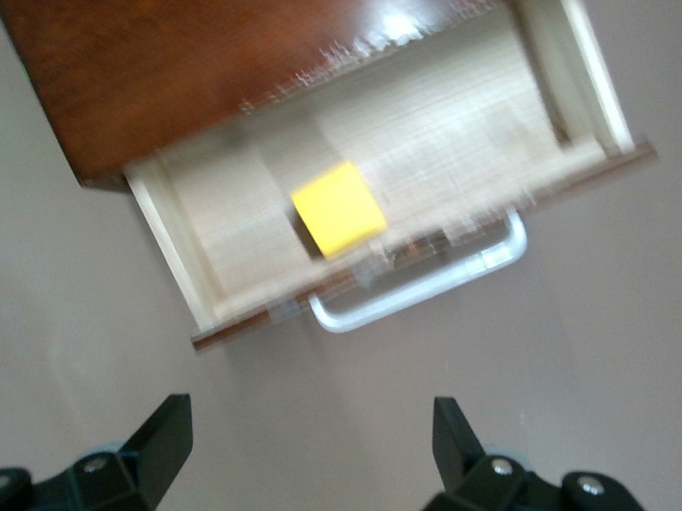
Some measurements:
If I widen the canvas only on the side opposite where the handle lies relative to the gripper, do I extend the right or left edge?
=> left
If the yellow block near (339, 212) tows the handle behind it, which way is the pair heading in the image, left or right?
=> left
